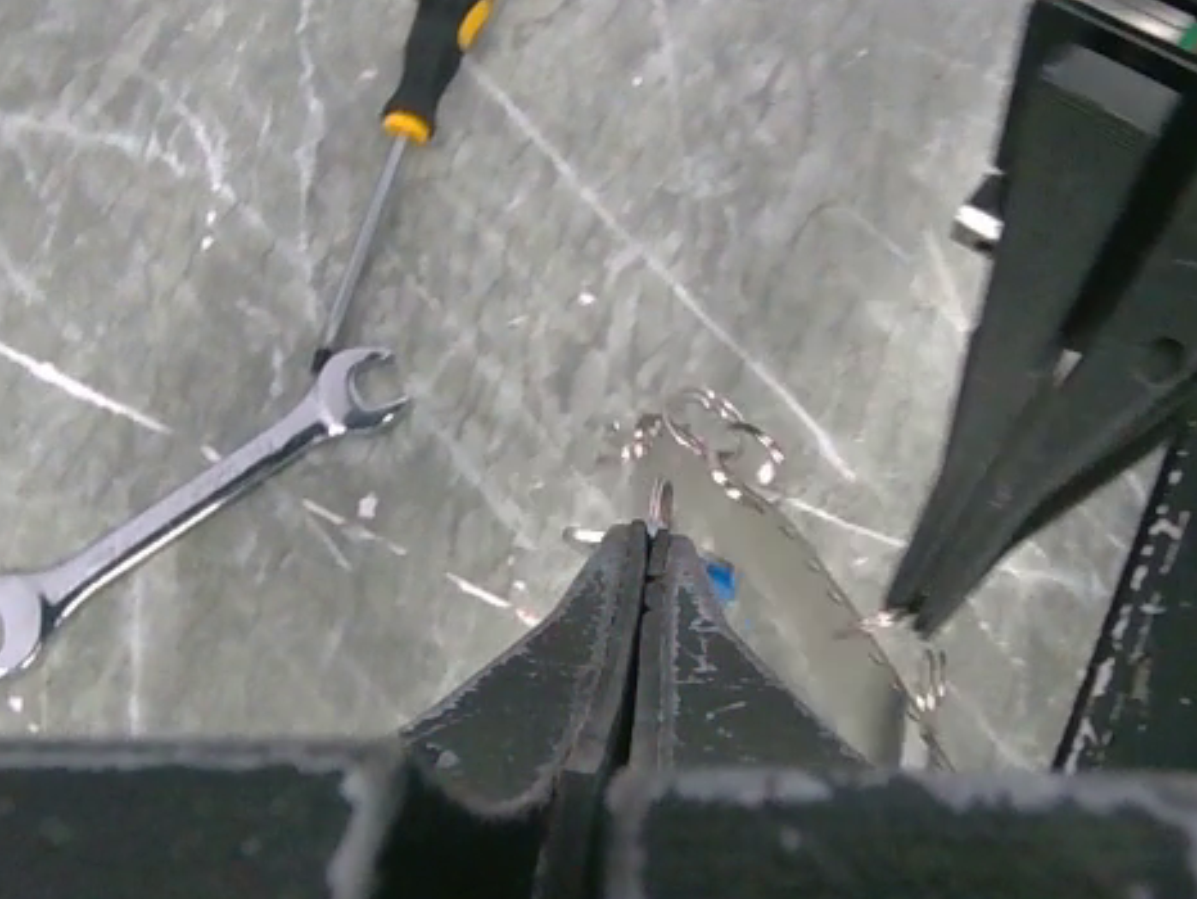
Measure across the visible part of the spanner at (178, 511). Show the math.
Physical size ≈ 13.8 cm
Opposite edges: (1, 625), (360, 395)
Size in the image = √((360 − 1)² + (625 − 395)²) = 426 px
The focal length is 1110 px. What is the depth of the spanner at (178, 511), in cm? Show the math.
Distance from the camera = focal length × physical size / size in the image = 1110 × 13.8 / 426 = 36.0 cm
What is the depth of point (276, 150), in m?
0.43
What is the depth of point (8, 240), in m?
0.41
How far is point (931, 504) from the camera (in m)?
0.23
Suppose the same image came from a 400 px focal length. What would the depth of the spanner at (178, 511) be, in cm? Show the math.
Distance from the camera = focal length × physical size / size in the image = 400 × 13.8 / 426 = 13.0 cm
